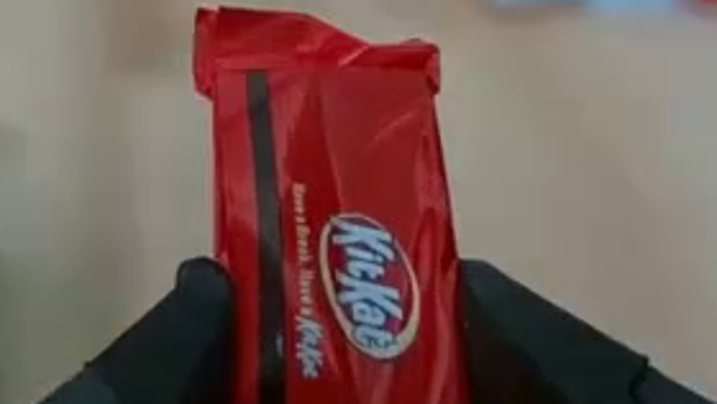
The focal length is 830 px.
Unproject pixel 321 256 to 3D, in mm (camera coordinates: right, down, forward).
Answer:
(-5, 6, 99)

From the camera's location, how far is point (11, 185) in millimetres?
256

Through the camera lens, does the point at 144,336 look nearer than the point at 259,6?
Yes

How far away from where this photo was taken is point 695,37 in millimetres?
235

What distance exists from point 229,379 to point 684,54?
18.5cm

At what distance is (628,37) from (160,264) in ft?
0.479

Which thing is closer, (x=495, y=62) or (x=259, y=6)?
(x=495, y=62)

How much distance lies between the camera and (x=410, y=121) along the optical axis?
11.3 centimetres

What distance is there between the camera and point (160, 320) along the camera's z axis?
8.5cm

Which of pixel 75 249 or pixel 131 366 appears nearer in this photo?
pixel 131 366

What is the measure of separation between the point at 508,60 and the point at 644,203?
2.28 inches

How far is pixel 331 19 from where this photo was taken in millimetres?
265

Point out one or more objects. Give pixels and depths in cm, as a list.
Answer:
- red KitKat bar [339,300]: 9.6 cm

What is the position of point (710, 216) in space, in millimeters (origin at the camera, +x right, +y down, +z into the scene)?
(83, 3, 208)

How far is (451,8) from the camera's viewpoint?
0.258 m

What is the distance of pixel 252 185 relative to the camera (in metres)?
0.104

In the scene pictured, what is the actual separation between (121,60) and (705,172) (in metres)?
0.182

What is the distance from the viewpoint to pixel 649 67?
0.232 meters
